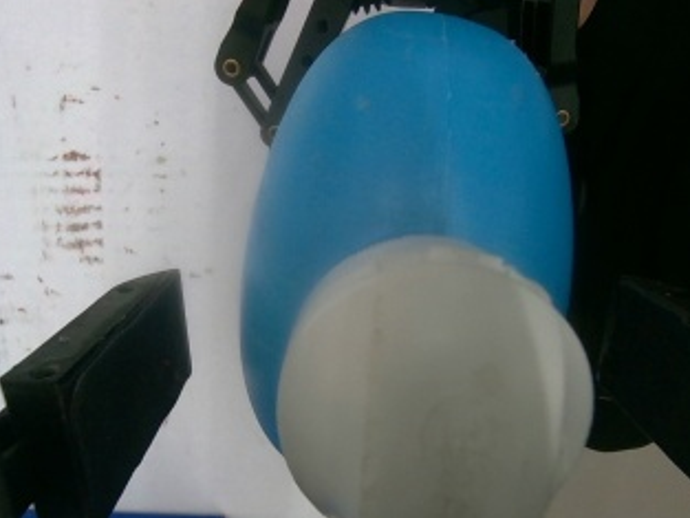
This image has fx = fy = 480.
What's the camera's distance to the white cap @ x=435, y=380?
(A) 10.0 cm
(B) 5.4 cm
(C) 3.0 cm
(D) 18.3 cm
B
From where this photo was taken, how far away is pixel x=192, y=342?
(A) 62.5 cm
(B) 115.3 cm
(C) 33.9 cm
(D) 18.4 cm
C
What's the z-distance of pixel x=91, y=413 from the camera?
(A) 1.7 cm
(B) 6.4 cm
(C) 3.3 cm
(D) 12.6 cm
B
So how far away from us is pixel x=336, y=250 in this picture?
(A) 15.5 cm
(B) 7.2 cm
B
Let me know the depth of pixel x=148, y=433.
(A) 16.3 cm
(B) 8.2 cm
(C) 23.1 cm
(D) 11.6 cm
B
Estimate depth: pixel x=521, y=212.
(A) 38.3 cm
(B) 22.4 cm
(C) 13.1 cm
(D) 7.7 cm
D
What's the range from the camera to pixel x=620, y=329?
(A) 2.1 cm
(B) 9.0 cm
(C) 4.4 cm
B
